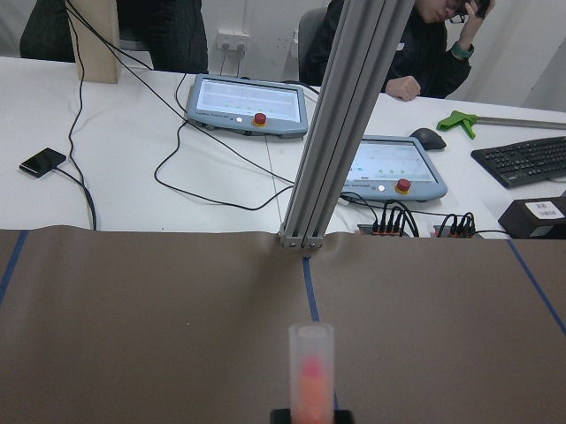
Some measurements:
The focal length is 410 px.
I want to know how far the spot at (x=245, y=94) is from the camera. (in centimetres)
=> 108.5 centimetres
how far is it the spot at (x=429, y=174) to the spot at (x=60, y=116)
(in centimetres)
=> 86.8 centimetres
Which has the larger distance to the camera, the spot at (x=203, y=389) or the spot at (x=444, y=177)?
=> the spot at (x=444, y=177)
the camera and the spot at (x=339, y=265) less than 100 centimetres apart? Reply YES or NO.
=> YES
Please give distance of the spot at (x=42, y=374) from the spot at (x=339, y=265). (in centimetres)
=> 40.8 centimetres
